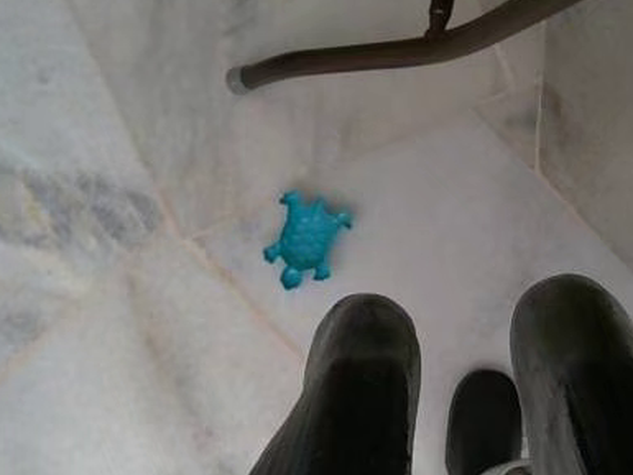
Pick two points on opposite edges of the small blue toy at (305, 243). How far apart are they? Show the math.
Actual size ≈ 9.0 cm
Opposite edges: (292, 288), (320, 197)
Apparent size = √((320 - 292)² + (288 - 197)²) = 95 px
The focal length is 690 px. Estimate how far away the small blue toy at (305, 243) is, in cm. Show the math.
Depth = focal length · actual size / apparent size = 690 · 9.0 / 95 = 65.4 cm
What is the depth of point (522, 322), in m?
0.102
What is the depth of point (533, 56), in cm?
65.9
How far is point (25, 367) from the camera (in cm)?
64.9
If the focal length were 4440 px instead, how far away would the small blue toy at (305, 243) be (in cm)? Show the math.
Depth = focal length · actual size / apparent size = 4440 · 9.0 / 95 = 420.6 cm
